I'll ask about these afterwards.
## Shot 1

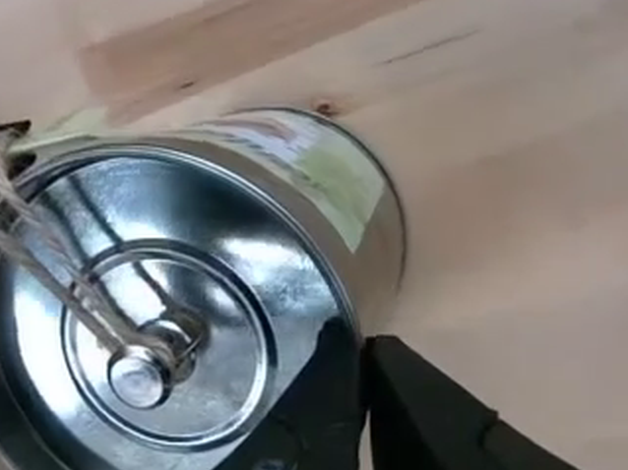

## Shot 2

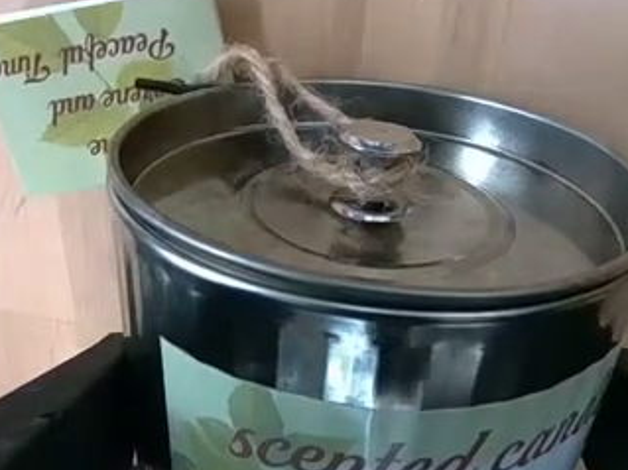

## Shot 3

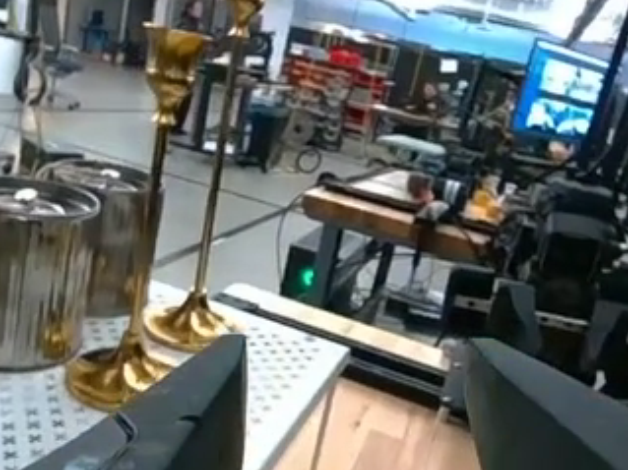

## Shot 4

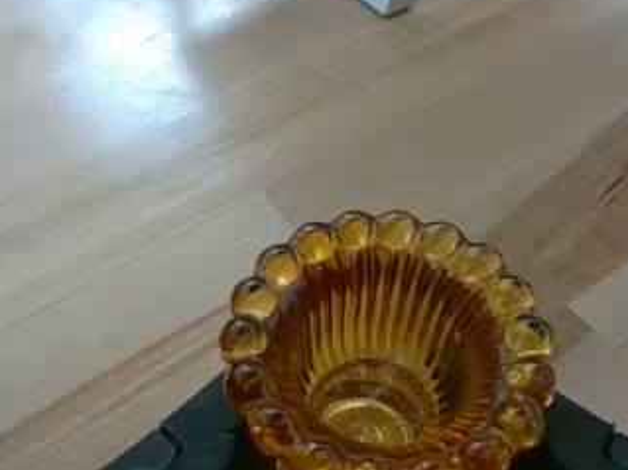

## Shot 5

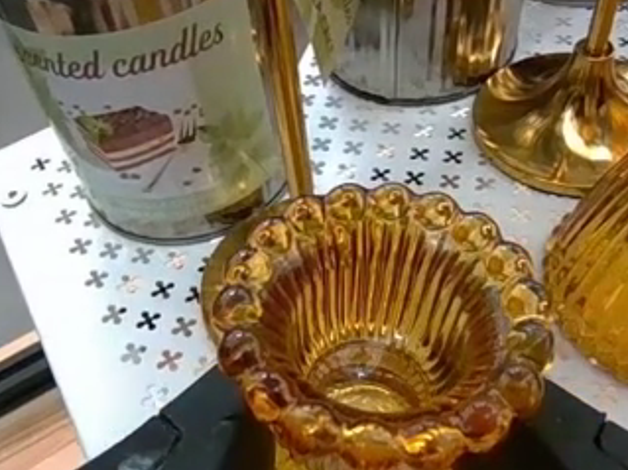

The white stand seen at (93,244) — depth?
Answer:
8.1 in
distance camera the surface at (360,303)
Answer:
3.6 in
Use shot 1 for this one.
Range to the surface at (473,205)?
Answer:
7.0 in
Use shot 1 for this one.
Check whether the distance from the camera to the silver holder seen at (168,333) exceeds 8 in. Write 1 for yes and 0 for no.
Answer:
0
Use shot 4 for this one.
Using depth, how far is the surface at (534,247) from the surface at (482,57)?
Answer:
3.5 in
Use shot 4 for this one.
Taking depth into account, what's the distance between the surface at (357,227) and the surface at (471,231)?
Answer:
4.9 in
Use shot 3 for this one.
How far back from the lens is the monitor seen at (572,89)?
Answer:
109.9 in
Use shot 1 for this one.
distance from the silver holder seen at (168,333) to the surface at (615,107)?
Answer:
4.8 in
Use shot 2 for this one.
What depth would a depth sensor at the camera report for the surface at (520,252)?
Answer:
3.5 in
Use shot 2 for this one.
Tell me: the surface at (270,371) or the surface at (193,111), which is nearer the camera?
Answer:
the surface at (270,371)
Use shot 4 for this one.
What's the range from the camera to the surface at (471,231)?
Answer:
8.0 in
